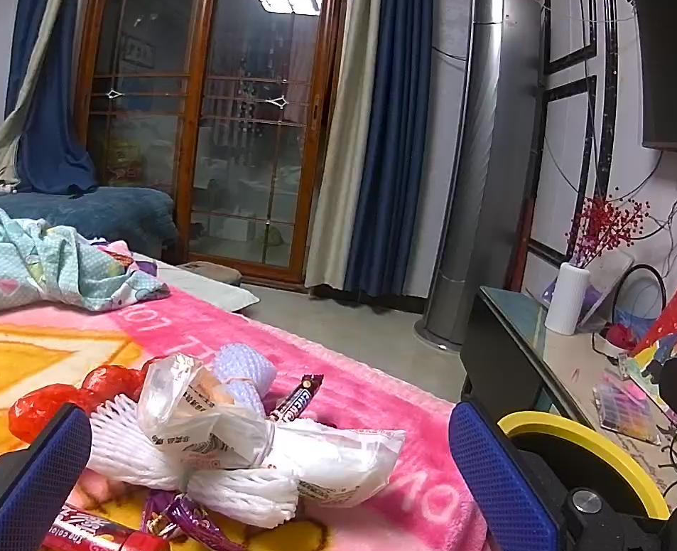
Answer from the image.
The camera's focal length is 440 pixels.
What's the camera depth reading for the point at <436, 81>? Measure in m. Leave out the unit. Answer: 2.19
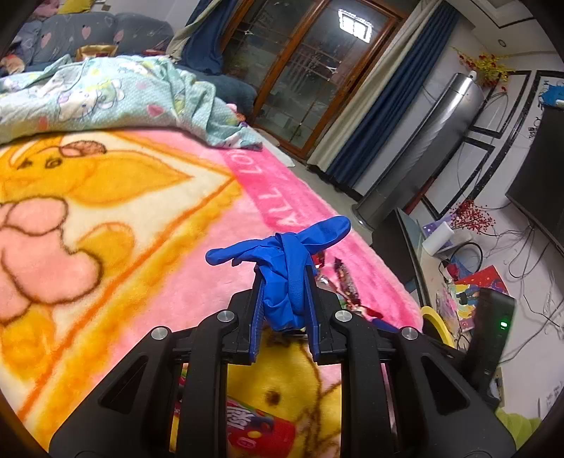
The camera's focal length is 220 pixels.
What's the camera depth reading for the point at <270, 59>? Measure in m. Leave out the unit. Answer: 1.93
